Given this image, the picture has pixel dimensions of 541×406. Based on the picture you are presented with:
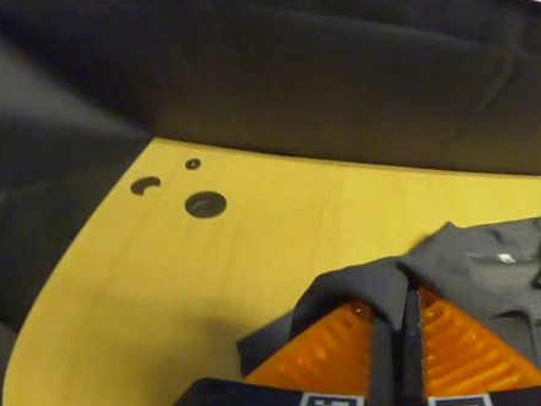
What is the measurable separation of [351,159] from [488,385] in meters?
0.489

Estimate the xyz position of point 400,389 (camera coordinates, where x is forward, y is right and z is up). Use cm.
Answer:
(8.8, 2.8, -5.7)

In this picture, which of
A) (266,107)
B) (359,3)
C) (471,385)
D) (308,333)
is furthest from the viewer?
(266,107)

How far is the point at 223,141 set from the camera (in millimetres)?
564

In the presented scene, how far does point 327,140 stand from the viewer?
0.518 meters

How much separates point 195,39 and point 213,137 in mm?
187

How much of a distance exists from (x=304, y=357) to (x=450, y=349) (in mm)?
42

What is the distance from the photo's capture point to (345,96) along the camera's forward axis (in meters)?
0.439

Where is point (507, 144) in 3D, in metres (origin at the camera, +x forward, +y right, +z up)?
(0.454, 0.321, 0.083)

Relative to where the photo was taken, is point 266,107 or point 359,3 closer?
point 359,3

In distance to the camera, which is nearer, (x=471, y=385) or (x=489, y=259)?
(x=471, y=385)

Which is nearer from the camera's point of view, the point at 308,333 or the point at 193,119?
the point at 308,333

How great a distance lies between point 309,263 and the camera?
43.4cm

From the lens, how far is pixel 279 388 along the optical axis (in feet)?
0.285

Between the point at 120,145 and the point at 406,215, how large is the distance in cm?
44.6

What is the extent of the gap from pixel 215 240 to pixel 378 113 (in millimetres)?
265

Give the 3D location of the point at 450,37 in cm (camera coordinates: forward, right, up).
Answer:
(33.2, 17.9, 19.2)

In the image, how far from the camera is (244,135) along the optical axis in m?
0.540

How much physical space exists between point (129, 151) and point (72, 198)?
13.0 centimetres

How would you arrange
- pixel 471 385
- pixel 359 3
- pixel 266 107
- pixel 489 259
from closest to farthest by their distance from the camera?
pixel 471 385 < pixel 359 3 < pixel 489 259 < pixel 266 107

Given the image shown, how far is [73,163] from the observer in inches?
22.78

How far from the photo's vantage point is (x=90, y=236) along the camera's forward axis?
1.519 feet

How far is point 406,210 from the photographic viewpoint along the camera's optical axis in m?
0.488
